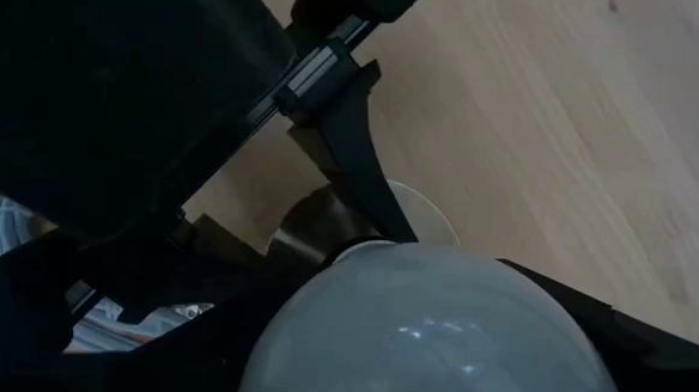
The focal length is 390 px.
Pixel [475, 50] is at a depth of 20 cm.
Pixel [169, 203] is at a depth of 11 cm.
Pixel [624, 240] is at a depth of 20 cm.
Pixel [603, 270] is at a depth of 20 cm.
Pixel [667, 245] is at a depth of 20 cm.
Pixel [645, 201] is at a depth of 20 cm.
